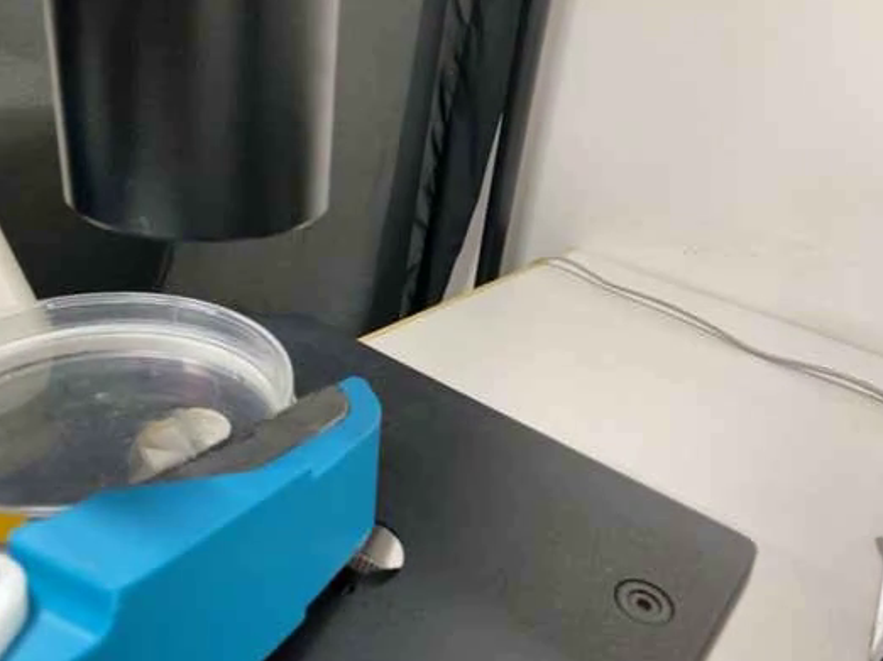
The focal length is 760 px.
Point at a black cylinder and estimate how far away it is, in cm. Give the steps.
Pixel: (193, 14)
Edges: (54, 72), (334, 72)
Size in pixels = 334 − 54 = 280 px
True size ≈ 4.1 cm
Distance from the camera = focal length × true size / size in pixels = 760 × 4.1 / 280 = 11.1 cm
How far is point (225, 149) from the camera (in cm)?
11.3
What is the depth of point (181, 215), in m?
0.116
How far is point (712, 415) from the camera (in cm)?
57.3
